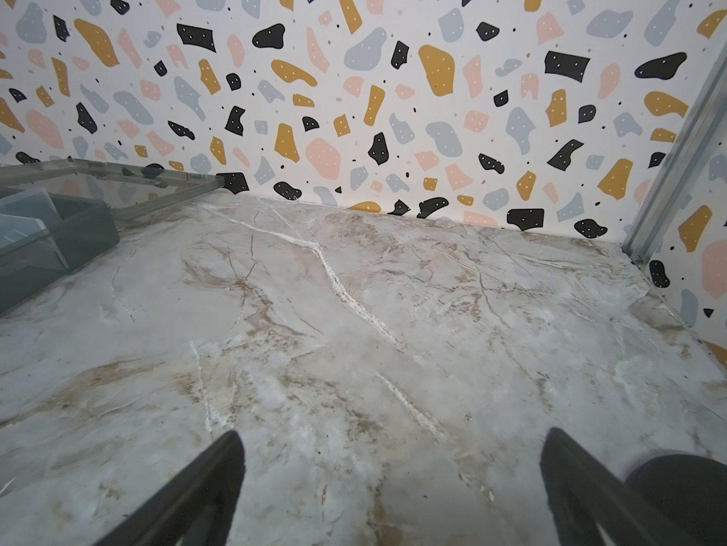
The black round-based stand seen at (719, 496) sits 22.0 cm from the gripper's fingertips.
